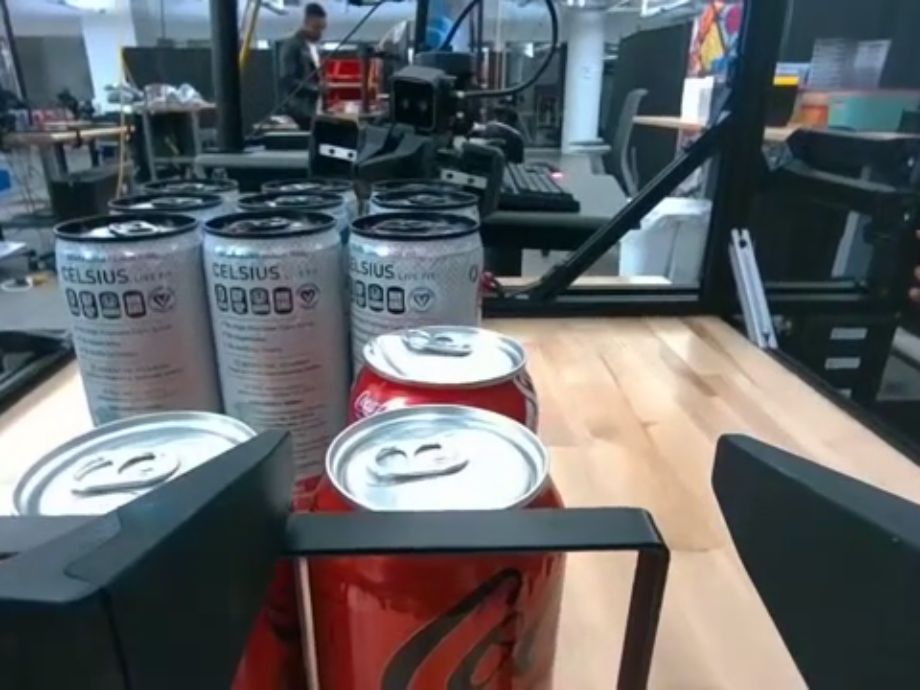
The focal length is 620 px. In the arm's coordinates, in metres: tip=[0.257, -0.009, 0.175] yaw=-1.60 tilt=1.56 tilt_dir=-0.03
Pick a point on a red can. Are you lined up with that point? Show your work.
Red can: at (430, 621)
Where the gripper would land if lowered straight down: (505, 513)
Gap right in the image ~ -0.014 m
Gap up in the image ~ 0.005 m (as if seen from straight overhead; perspective puts the point's pixel below the landing spot)
Image right, in the arm's axes = (cos(yaw), sin(yaw)) = (cos(-1.60), sin(-1.60)) = (-0.029, -1.000)
Image up, in the arm's axes = (-sin(yaw), cos(yaw)) = (1.000, -0.029)
Move = gap right * image right + gap up * image up = -0.014 * (-0.029, -1.000) + 0.005 * (1.000, -0.029) = (0.005, 0.014) m
Target = tip + move = (0.257, -0.009) + (0.005, 0.014) = (0.262, 0.005) m
Distance to move = sqrt(0.005**2 + 0.014**2) = 0.015 m
Lined up (within 0.02 m)? 0.015 < 0.02, so yes
